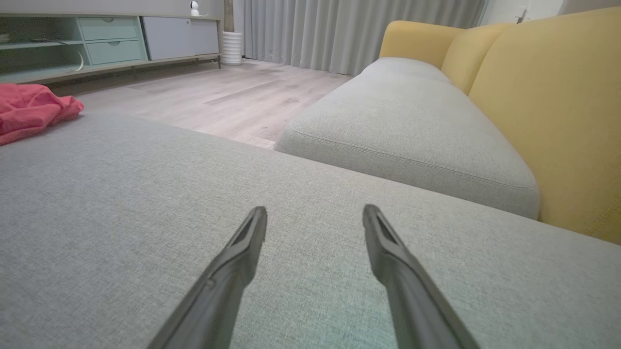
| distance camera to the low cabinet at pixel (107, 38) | 162.8 cm |
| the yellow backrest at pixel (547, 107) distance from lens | 53.7 cm |
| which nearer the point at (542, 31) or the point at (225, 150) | the point at (225, 150) |
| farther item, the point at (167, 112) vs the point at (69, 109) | the point at (167, 112) |
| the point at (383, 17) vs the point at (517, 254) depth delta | 268.7 cm |
